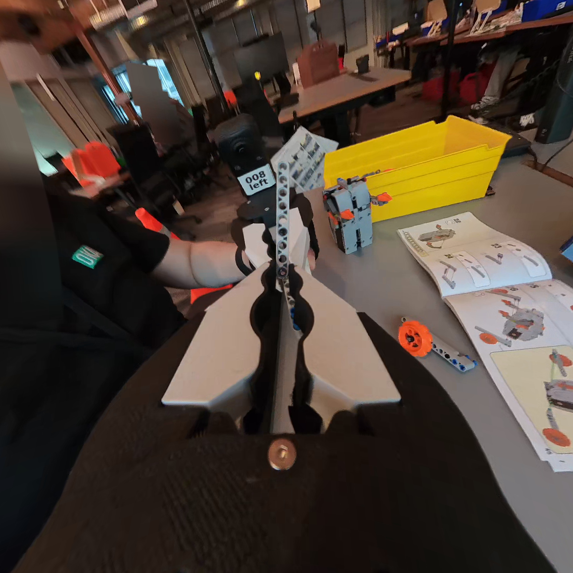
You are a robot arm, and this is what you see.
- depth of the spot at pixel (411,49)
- Approximately 4.170 meters.
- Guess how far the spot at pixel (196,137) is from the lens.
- 2.979 meters or so.
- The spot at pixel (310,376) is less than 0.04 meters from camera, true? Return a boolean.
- False
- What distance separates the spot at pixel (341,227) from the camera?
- Approximately 0.412 meters.
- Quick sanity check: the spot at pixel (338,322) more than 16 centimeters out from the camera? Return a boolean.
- False
